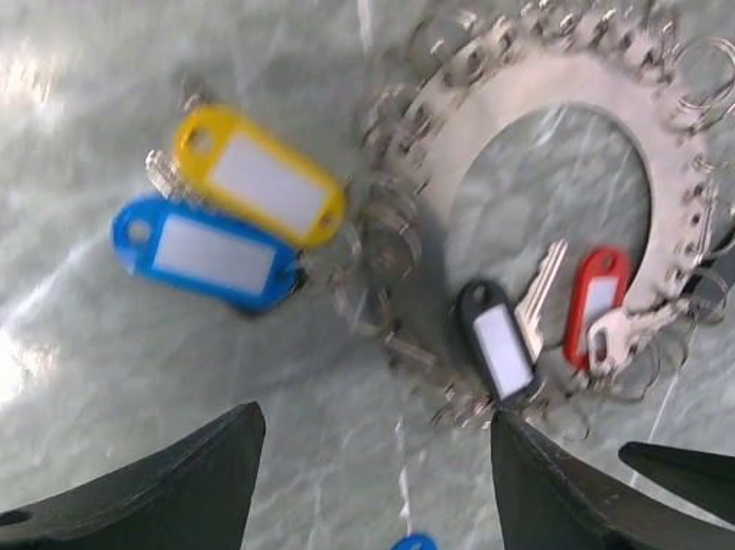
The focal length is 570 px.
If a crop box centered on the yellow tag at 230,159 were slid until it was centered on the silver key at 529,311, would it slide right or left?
right
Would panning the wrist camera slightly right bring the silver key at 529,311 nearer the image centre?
yes
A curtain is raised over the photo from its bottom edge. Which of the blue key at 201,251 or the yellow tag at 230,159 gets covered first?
the blue key
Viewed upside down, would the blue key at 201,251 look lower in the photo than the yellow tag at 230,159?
no
